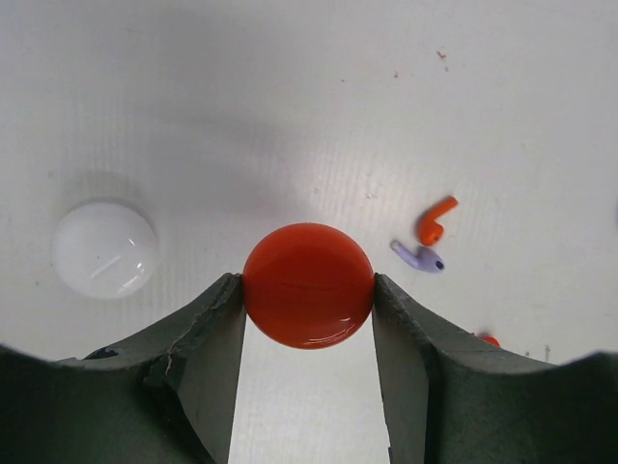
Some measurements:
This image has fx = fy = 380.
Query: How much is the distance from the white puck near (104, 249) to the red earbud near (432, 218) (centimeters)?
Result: Estimated: 17.7cm.
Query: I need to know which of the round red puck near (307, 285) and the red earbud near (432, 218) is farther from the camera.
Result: The red earbud, it's more distant.
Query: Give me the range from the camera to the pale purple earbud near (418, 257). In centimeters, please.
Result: Looks like 22.8cm.
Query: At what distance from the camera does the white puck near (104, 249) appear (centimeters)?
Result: 18.4cm, roughly.
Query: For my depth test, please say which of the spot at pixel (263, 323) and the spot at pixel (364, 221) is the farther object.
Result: The more distant is the spot at pixel (364, 221).
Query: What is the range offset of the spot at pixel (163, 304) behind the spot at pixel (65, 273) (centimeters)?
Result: It's 2.9cm farther away.
